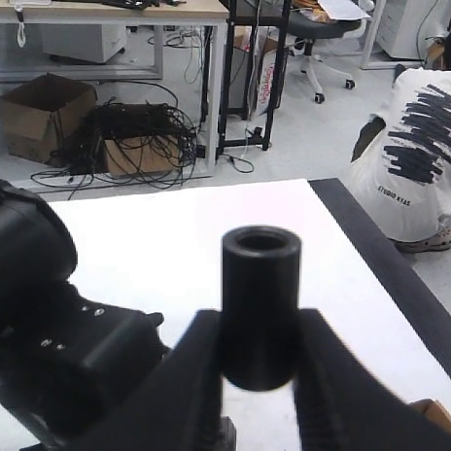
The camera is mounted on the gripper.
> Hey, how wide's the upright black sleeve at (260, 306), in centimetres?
1.7 centimetres
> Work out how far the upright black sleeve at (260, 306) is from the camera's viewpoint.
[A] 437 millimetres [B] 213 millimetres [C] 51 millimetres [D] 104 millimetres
D
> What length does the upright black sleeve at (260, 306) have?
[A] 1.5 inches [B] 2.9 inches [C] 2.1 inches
A
